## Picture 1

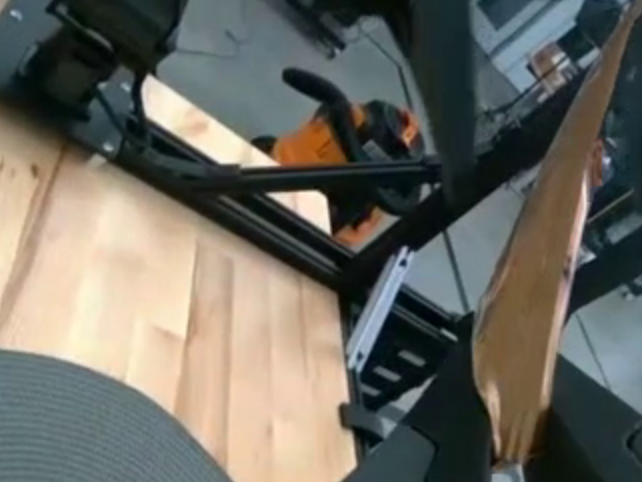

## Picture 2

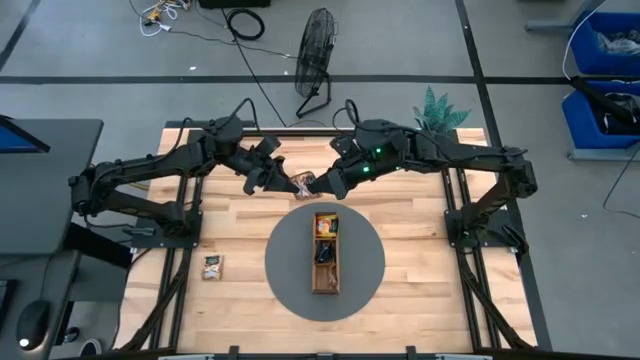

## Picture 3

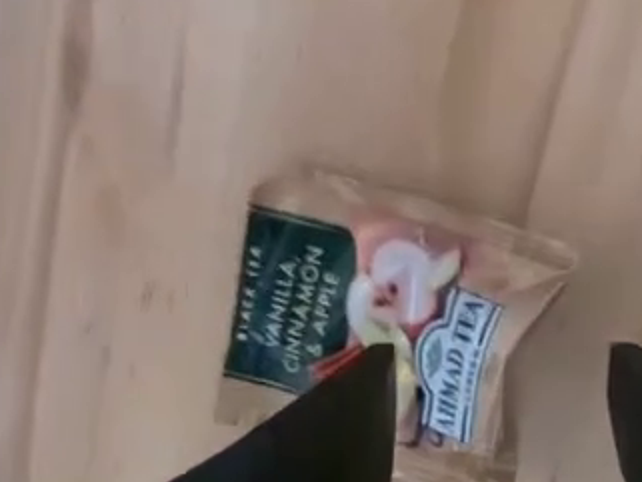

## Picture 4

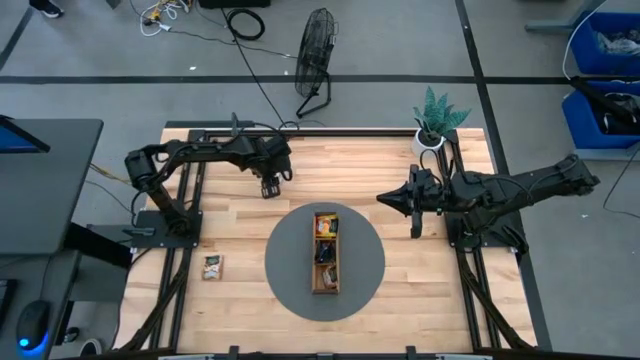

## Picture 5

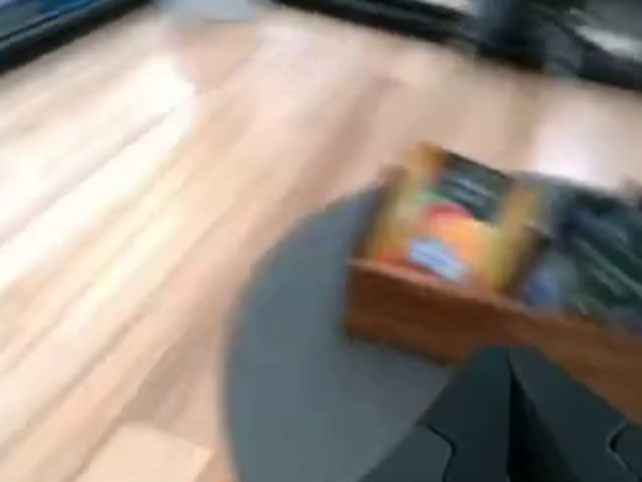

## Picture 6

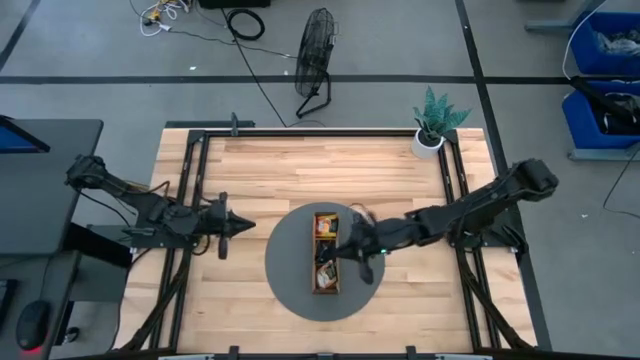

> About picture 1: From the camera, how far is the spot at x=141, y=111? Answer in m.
0.662 m
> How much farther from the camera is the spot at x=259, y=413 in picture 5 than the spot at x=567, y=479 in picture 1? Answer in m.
0.239 m
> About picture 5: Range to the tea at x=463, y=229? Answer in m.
0.339 m
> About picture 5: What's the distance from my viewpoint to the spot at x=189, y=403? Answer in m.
0.311 m
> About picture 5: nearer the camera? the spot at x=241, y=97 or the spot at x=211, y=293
The spot at x=211, y=293
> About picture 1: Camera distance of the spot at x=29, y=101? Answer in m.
0.602 m
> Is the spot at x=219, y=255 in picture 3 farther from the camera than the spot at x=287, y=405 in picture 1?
No
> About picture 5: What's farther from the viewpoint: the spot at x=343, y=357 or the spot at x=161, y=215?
The spot at x=161, y=215
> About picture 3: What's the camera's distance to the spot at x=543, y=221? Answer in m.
0.136 m
